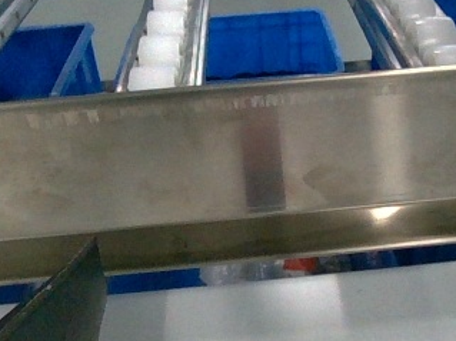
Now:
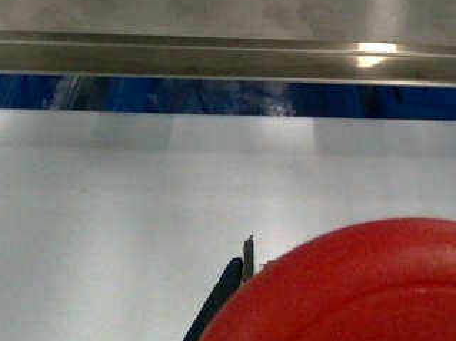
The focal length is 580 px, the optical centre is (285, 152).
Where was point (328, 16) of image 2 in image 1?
[343, 179]
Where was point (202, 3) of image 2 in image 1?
[179, 184]
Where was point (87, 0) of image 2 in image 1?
[33, 198]
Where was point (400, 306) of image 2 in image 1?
moved
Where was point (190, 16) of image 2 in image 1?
[167, 200]
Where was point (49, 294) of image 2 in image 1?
out of view
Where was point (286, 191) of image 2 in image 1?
out of view
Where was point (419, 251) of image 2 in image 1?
moved
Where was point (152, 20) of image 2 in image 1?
[118, 211]
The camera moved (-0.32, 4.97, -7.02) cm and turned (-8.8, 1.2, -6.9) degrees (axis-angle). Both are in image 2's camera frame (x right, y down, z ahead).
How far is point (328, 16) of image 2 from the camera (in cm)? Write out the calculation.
Match in image 1: (343, 179)
Lens distortion: small
With the camera's turn undone = (343, 179) rotated by (8.8, -1.2, 6.9) degrees = (333, 96)
Disparity in y = 96 − 16 = 80 px
Pixels from centre = 96 − 152 = -56 px
Depth = (focal length × move down − pixels from centre × move ahead) ÷ disparity = (580 × 4.97 − (-56) × (-7.02)) ÷ 80 = (2882.6 − 393.12) ÷ 80 = 2489.48 ÷ 80 = 31.1 cm
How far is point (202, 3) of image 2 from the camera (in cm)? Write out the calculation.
Match in image 1: (179, 184)
Lens distortion: small
With the camera's turn undone = (179, 184) rotated by (8.8, -1.2, 6.9) degrees = (168, 81)
Disparity in y = 81 − 3 = 78 px
Pixels from centre = 81 − 152 = -71 px
Depth = (focal length × move down − pixels from centre × move ahead) ÷ disparity = (580 × 4.97 − (-71) × (-7.02)) ÷ 78 = (2882.6 − 498.42) ÷ 78 = 2384.18 ÷ 78 = 30.6 cm
